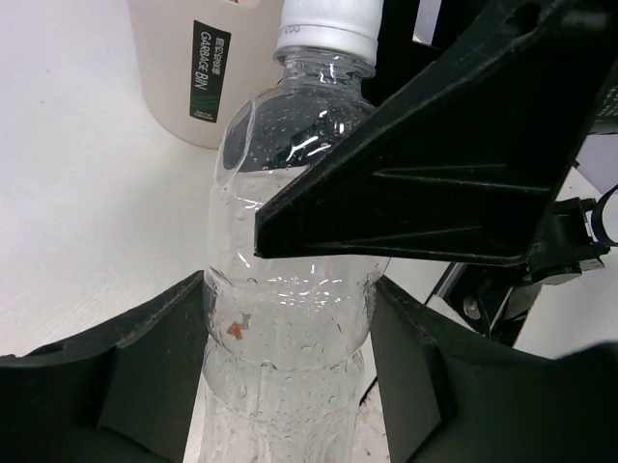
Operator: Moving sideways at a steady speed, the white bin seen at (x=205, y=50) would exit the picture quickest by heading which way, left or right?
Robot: left
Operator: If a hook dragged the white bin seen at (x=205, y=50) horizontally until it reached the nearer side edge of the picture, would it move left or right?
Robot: left
